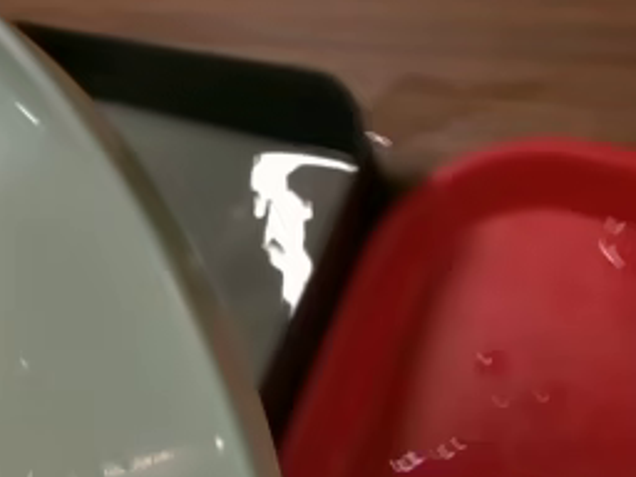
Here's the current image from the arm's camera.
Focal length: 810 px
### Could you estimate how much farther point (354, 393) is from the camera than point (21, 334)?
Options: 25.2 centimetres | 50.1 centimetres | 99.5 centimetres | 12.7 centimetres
12.7 centimetres

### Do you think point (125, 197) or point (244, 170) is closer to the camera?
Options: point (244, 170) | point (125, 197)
point (125, 197)

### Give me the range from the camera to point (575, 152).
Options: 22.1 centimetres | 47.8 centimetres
22.1 centimetres

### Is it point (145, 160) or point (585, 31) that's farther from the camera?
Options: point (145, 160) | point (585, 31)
point (145, 160)

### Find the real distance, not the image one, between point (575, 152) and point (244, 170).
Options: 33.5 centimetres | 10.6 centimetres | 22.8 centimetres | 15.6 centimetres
10.6 centimetres

